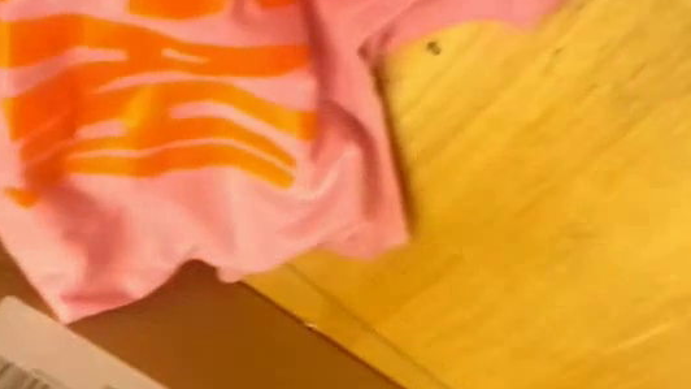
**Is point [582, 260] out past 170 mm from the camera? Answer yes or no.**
yes

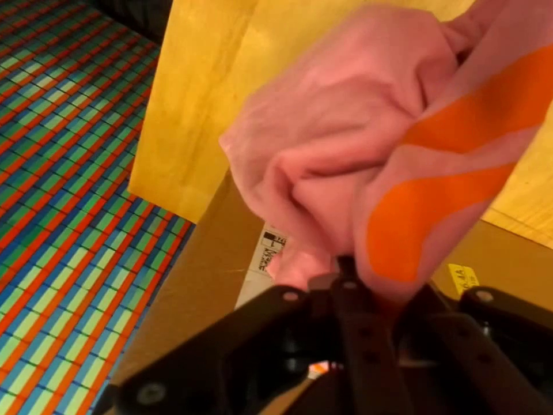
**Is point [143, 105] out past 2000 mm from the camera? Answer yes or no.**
no

